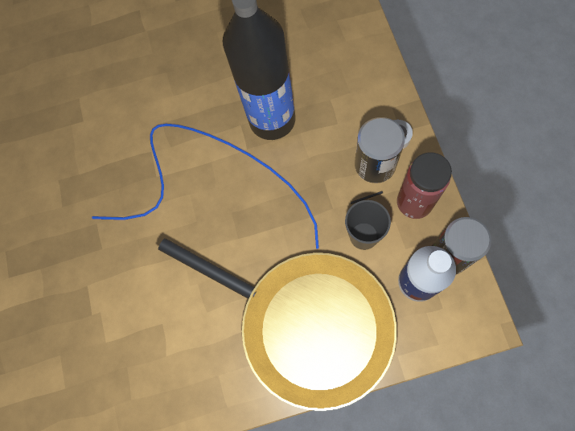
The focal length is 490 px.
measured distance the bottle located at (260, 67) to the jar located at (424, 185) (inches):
11.3
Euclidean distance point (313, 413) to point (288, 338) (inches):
36.3
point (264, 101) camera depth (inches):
30.4
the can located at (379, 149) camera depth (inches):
29.9
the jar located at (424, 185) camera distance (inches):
27.5
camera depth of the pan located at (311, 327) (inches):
31.2
